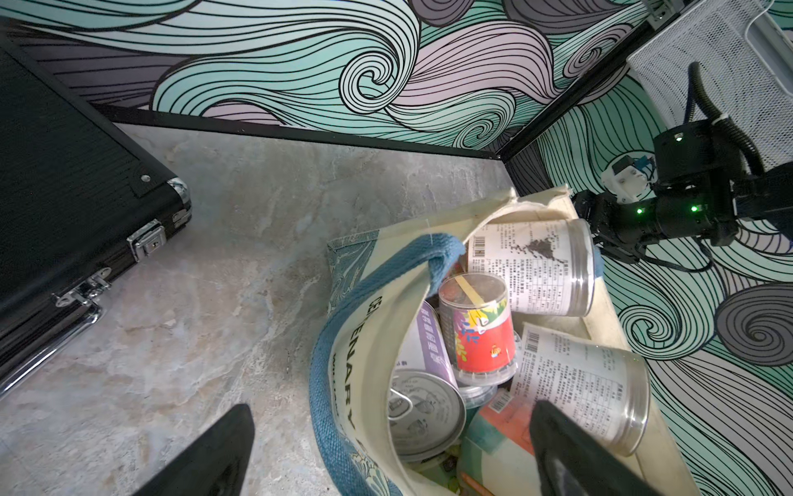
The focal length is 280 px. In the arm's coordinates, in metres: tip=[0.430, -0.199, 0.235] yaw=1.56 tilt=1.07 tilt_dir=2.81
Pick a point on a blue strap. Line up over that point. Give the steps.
Blue strap: pixel (439, 250)
Going straight down, the gripper lands at: (274, 417)
Gap right in the image ≈ 0.027 m
Gap up in the image ≈ 0.065 m
Image right, in the arm's axes = (cos(yaw), sin(yaw)) = (cos(1.56), sin(1.56)) = (0.011, 1.000)
Image up, in the arm's axes = (-sin(yaw), cos(yaw)) = (-1.000, 0.011)
Move = gap right × image right + gap up × image up = 0.027 × (0.011, 1.000) + 0.065 × (-1.000, 0.011) = (-0.065, 0.028) m
Target = tip + move = (0.430, -0.199) + (-0.065, 0.028) = (0.365, -0.171) m
Length of the move = √((-0.065)² + 0.028²) = 0.071 m
Lined up already (within 0.02 m)? 0.071 ≥ 0.02, so no
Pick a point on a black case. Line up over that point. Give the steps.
Black case: pixel (95, 203)
Going straight down, the gripper lands at: (274, 417)
Gap right in the image ≈ -0.165 m
Gap up in the image ≈ 0.130 m
Image right, in the arm's axes = (cos(yaw), sin(yaw)) = (cos(1.56), sin(1.56)) = (0.011, 1.000)
Image up, in the arm's axes = (-sin(yaw), cos(yaw)) = (-1.000, 0.011)
Move = gap right × image right + gap up × image up = -0.165 × (0.011, 1.000) + 0.130 × (-1.000, 0.011) = (-0.132, -0.164) m
Target = tip + move = (0.430, -0.199) + (-0.132, -0.164) = (0.298, -0.363) m
Length of the move = √((-0.132)² + (-0.164)²) = 0.211 m
Lined up already (within 0.02 m)? 0.211 ≥ 0.02, so no
